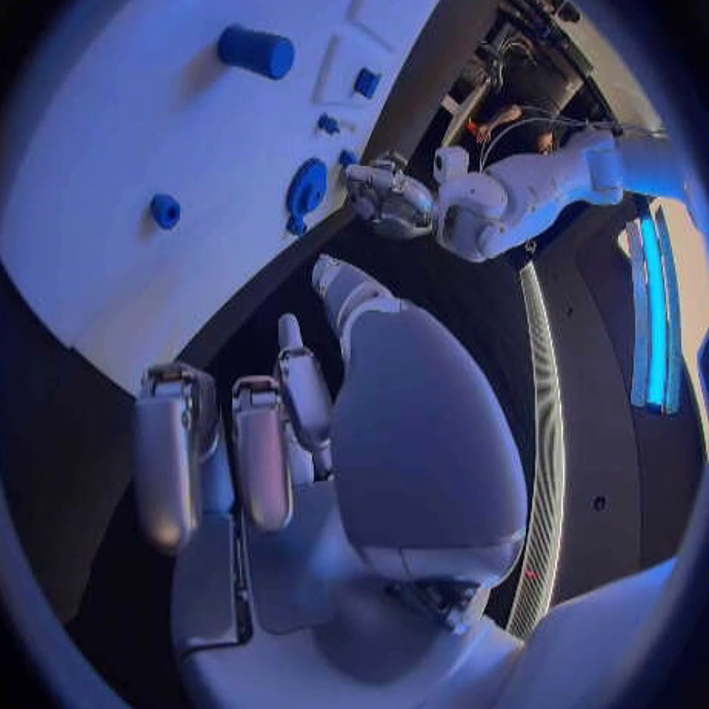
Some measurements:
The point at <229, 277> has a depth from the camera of 18.7 cm.
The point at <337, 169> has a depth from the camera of 25.0 cm.
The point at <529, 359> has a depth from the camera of 123.1 cm.
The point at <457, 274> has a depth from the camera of 118.5 cm.
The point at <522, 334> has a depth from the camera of 129.8 cm.
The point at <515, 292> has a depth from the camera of 153.4 cm.
